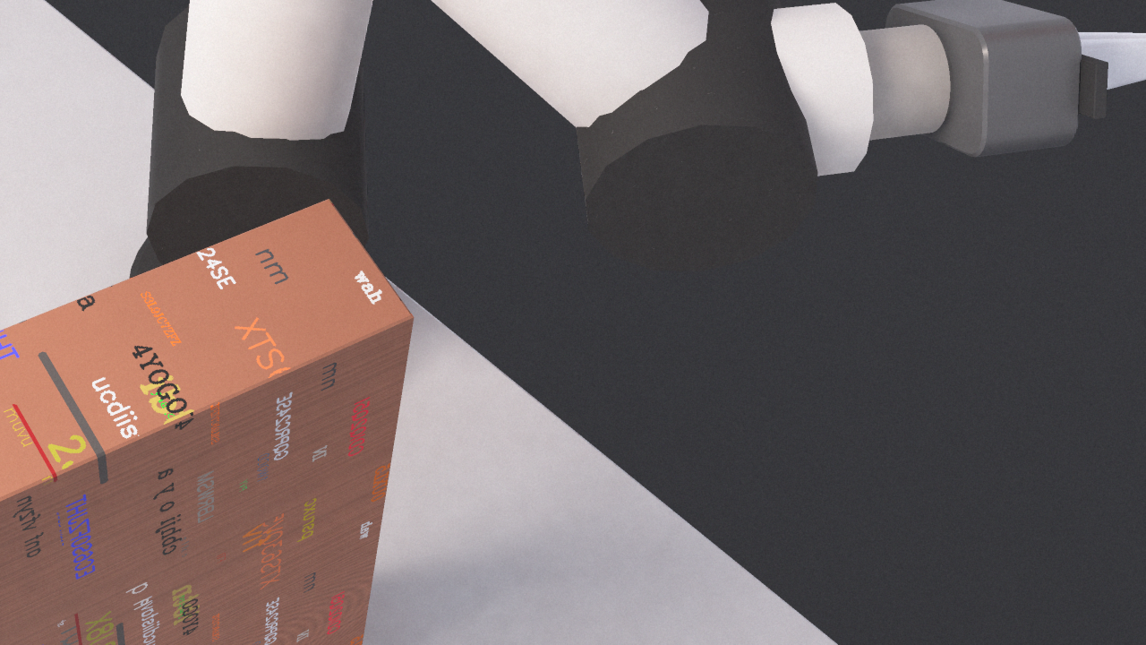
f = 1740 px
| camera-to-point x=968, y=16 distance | 749 millimetres |
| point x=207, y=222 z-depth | 756 millimetres |
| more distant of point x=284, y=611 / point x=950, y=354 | point x=950, y=354 |
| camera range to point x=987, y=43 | 718 millimetres |
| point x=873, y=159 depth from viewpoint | 2311 millimetres |
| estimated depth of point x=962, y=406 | 2100 millimetres |
